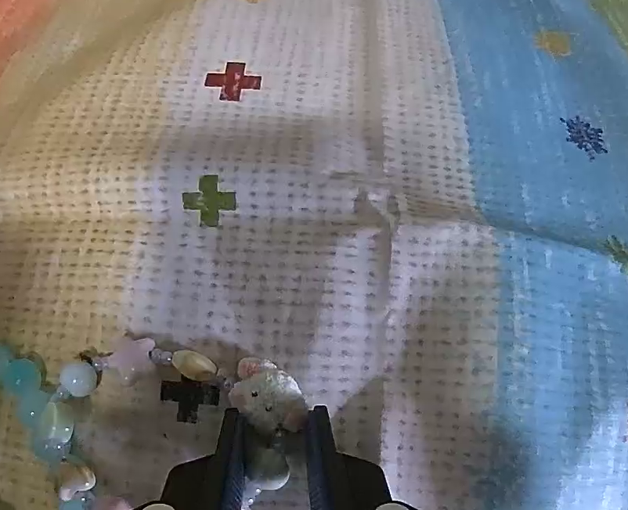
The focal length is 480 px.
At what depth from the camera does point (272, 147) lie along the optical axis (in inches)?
6.05

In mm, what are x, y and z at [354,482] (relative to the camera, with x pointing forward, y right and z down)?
(86, 8, 44)

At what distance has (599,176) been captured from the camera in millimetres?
163

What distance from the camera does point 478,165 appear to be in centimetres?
15.7

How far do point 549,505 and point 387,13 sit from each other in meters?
0.20

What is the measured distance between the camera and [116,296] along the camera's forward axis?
13.2cm

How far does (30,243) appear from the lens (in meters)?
0.14

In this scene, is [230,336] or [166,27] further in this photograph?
[166,27]

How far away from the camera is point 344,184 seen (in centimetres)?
14.6

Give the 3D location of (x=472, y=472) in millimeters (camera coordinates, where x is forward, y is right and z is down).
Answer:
(111, 42, 55)

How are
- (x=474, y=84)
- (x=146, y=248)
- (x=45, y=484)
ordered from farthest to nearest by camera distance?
(x=474, y=84), (x=146, y=248), (x=45, y=484)

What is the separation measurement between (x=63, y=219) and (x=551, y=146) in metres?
0.18

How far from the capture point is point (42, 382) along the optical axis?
0.12 m

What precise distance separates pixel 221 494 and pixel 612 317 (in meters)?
0.13

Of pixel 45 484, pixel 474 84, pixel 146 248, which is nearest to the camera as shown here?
pixel 45 484

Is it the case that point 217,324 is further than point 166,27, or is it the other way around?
point 166,27

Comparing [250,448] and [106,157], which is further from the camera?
[106,157]

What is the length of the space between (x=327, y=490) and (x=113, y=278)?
0.09 meters

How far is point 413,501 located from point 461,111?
13.3 cm

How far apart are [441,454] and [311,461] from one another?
0.125ft

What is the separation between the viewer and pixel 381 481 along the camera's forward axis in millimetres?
88

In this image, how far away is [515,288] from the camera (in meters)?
0.13

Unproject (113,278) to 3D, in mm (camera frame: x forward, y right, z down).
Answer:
(134, -59, 6)
